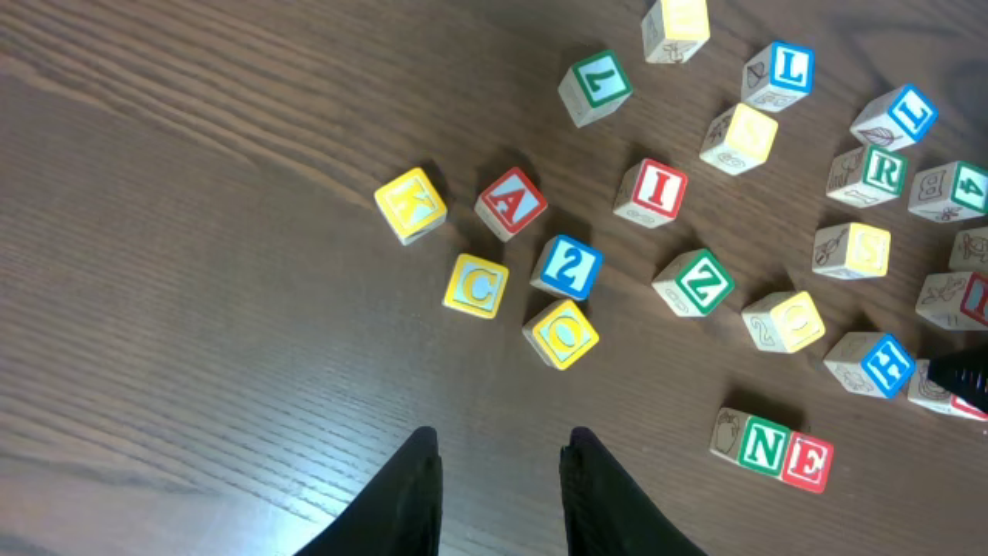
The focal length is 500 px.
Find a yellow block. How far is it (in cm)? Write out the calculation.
Position in the image: (797, 318)
Edge pixels: (787, 300), (808, 343)
Apparent size = √((808 - 787)² + (343 - 300)²) = 48 px
Actual size ≈ 3.0 cm
Distance from the camera = focal length × actual size / apparent size = 500 × 3.0 / 48 = 31.2 cm
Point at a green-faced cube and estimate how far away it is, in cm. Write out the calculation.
Position in the image: (595, 87)
Edge pixels: (564, 103), (623, 73)
Apparent size = √((623 - 564)² + (103 - 73)²) = 66 px
Actual size ≈ 3.9 cm
Distance from the camera = focal length × actual size / apparent size = 500 × 3.9 / 66 = 29.5 cm
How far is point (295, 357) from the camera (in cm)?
28.8
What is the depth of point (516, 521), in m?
0.300
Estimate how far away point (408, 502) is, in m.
0.068
